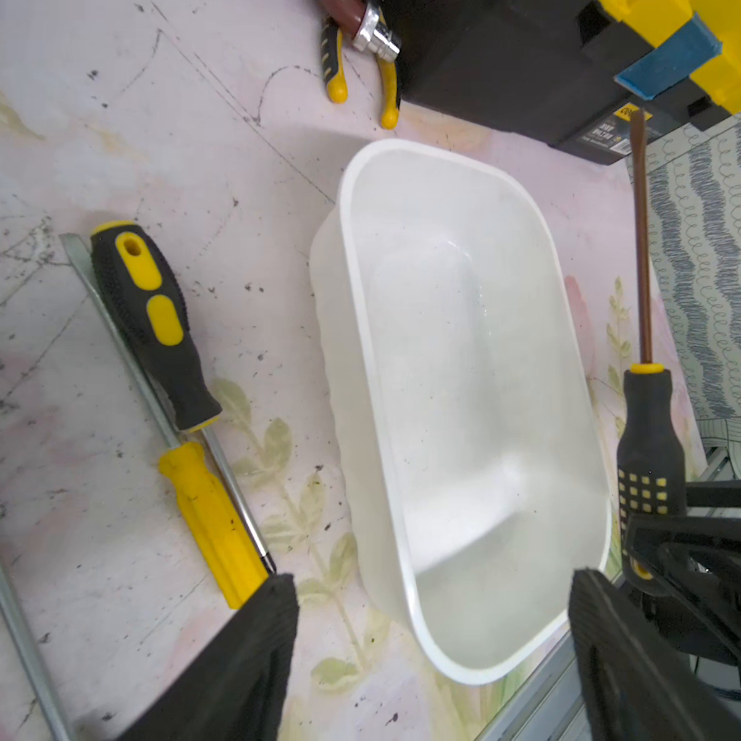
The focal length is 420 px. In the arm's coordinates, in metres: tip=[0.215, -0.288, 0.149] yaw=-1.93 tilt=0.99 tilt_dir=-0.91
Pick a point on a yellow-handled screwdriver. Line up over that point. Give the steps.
Yellow-handled screwdriver: at (211, 519)
Spot straight below the gripper: (257, 553)
Error right in the picture ≈ -0.024 m
Error up in the picture ≈ 0.015 m
Picture right, in the arm's axes = (cos(yaw), sin(yaw)) = (cos(-1.93), sin(-1.93)) = (-0.352, -0.936)
Picture up, in the arm's axes = (-sin(yaw), cos(yaw)) = (0.936, -0.352)
Move = error right * picture right + error up * picture up = -0.024 * (-0.352, -0.936) + 0.015 * (0.936, -0.352) = (0.022, 0.017) m
Target = tip + move = (0.215, -0.288) + (0.022, 0.017) = (0.237, -0.271) m
Distance to move = sqrt(0.022^2 + 0.017^2) = 0.028 m
Lined up before the move (within 0.02 m)? 0.028 >= 0.02, so no
